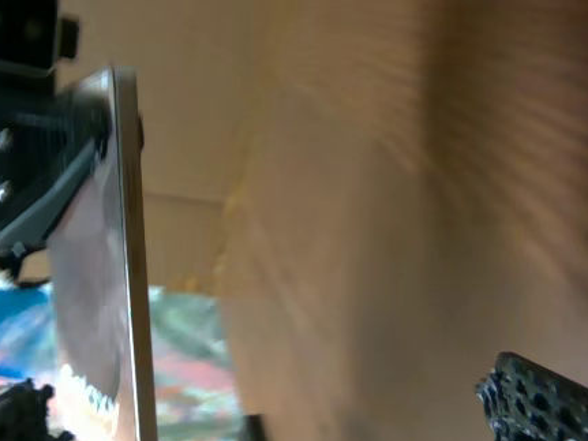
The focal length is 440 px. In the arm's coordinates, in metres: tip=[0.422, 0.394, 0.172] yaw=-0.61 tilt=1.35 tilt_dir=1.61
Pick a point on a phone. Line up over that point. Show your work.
Phone: at (124, 272)
Spot straight below the gripper: right of the image
Error right in the image ≈ -0.052 m
Error up in the image ≈ 0.048 m
Image right, in the arm's axes = (cos(yaw), sin(yaw)) = (cos(-0.61), sin(-0.61)) = (0.820, -0.573)
Image up, in the arm's axes = (-sin(yaw), cos(yaw)) = (0.573, 0.820)
Move = error right × image right + error up × image up = -0.052 × (0.820, -0.573) + 0.048 × (0.573, 0.820) = (-0.015, 0.069) m
New position = tip + move = (0.422, 0.394) + (-0.015, 0.069) = (0.407, 0.463) m
Distance to move = √((-0.015)² + 0.069²) = 0.071 m
Already lined up (within 0.02 m)? 0.071 ≥ 0.02, so no
